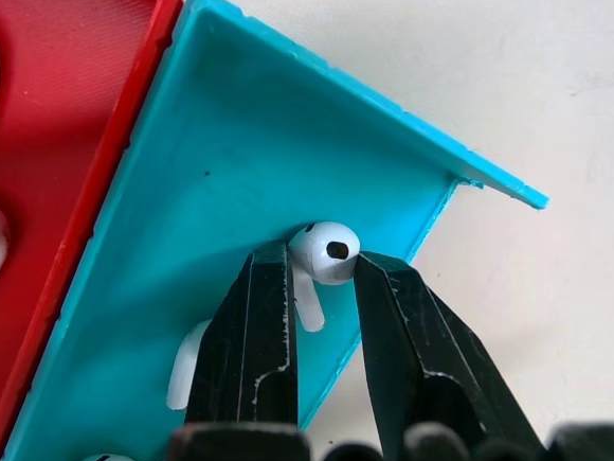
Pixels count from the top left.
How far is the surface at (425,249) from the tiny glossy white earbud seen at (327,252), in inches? approximately 1.3 in
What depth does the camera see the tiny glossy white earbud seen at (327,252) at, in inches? approximately 3.7 in
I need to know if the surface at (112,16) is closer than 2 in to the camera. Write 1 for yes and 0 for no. 0
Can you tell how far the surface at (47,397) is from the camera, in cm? approximately 8.1 cm
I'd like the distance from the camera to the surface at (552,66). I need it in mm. approximately 107 mm
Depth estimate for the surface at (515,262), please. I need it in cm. approximately 12.2 cm
